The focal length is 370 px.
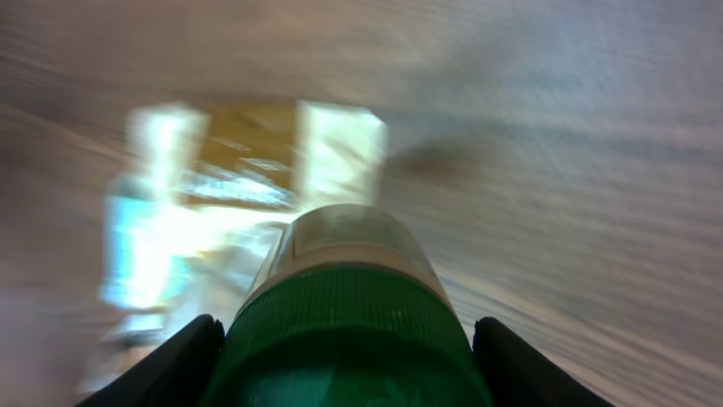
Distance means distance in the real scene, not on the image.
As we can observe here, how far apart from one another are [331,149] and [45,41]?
267mm

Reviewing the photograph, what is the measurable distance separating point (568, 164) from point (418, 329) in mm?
167

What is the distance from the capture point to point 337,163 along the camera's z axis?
0.217 metres

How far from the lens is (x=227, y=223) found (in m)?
0.217

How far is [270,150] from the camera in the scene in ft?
0.692

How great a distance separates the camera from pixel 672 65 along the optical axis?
0.563 feet

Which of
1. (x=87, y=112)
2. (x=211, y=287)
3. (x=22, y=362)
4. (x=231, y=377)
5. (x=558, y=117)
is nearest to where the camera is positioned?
(x=231, y=377)

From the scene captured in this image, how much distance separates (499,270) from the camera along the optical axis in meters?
0.218

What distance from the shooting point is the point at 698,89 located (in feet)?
0.559

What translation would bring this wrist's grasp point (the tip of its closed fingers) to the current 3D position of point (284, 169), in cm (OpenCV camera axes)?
(-4.2, -5.4, 11.5)

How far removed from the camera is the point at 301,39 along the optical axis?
22.6 centimetres

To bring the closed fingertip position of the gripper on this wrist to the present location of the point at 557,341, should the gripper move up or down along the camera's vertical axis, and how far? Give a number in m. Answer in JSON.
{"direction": "down", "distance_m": 0.048}

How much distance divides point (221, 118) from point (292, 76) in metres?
0.051

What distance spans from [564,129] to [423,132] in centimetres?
7.4

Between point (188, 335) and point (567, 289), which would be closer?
point (188, 335)

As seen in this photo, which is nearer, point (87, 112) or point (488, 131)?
point (488, 131)

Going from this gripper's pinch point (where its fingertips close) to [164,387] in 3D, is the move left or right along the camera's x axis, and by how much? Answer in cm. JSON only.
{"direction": "left", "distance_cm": 3.5}

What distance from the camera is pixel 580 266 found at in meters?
0.204

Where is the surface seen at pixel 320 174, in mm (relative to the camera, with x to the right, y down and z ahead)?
(-22, -16, 214)

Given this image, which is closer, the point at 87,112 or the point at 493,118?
the point at 493,118

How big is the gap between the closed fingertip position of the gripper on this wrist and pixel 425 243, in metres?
0.141

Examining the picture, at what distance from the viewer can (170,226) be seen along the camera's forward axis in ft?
0.832

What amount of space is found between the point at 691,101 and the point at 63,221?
18.26 inches

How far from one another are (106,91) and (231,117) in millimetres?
140

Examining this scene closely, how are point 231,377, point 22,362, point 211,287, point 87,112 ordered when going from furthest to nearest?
point 22,362, point 87,112, point 211,287, point 231,377

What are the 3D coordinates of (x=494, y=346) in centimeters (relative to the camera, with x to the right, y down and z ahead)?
(3.0, 3.2, 8.0)

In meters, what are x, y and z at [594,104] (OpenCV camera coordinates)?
(0.120, -0.049, 0.185)
